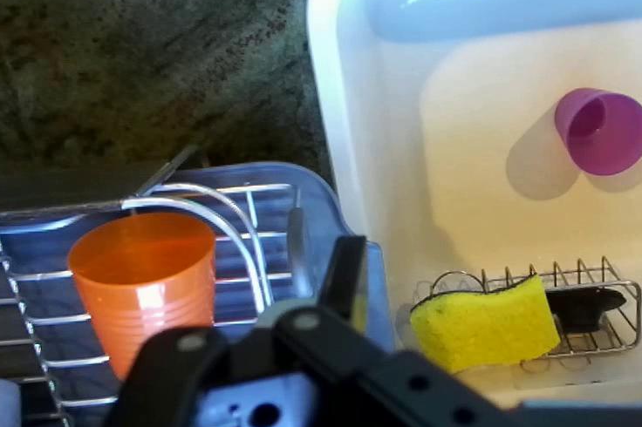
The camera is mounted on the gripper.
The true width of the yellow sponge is 6.6 cm.
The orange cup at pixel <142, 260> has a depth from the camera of 35.0 cm.
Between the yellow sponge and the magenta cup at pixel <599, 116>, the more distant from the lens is the magenta cup.
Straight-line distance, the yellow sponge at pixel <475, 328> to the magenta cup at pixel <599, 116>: 26.1 cm.
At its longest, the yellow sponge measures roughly 11.8 cm.
